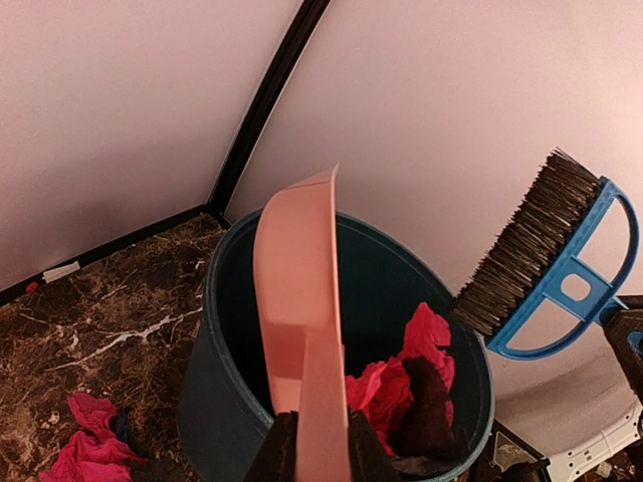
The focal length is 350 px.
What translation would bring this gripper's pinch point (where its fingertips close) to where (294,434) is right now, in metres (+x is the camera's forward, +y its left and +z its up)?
(-0.016, 0.007, 0.007)

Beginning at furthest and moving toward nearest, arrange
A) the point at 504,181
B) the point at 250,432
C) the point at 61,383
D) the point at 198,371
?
the point at 504,181 > the point at 61,383 > the point at 198,371 > the point at 250,432

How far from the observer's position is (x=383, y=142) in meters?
0.543

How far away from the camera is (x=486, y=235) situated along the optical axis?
20.13 inches

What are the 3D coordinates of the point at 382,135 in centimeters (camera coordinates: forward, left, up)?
(54.0, -11.4, 17.5)

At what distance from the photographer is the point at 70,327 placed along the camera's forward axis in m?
0.363

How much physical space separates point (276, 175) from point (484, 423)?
56.0 centimetres

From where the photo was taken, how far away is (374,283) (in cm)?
35.8

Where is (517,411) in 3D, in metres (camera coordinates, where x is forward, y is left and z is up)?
(0.575, -0.431, -0.356)

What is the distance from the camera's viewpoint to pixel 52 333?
34.2 centimetres

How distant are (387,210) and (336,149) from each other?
139mm

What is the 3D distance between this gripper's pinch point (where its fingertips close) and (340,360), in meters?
0.023

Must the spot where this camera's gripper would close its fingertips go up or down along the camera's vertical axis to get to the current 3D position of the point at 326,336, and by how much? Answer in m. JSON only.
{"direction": "up", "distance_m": 0.020}

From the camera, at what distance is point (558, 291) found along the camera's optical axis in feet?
0.469

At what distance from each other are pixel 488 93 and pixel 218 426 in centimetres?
52.9

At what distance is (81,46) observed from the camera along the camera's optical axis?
0.856 feet

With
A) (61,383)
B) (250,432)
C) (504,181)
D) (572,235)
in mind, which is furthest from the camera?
(504,181)

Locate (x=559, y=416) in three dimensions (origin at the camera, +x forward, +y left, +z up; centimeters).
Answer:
(53.0, -51.8, -36.6)

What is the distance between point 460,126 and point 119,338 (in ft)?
1.890

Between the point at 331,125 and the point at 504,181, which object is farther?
the point at 331,125

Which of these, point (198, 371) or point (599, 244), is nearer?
point (198, 371)

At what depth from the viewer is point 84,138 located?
34.7 centimetres

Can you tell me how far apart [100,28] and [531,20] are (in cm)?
56.1

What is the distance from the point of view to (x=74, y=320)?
0.373m

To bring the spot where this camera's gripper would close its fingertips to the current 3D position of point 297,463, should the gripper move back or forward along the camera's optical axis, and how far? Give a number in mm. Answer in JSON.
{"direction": "back", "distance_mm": 28}

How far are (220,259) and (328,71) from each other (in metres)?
0.457

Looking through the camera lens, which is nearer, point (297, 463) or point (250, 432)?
point (297, 463)
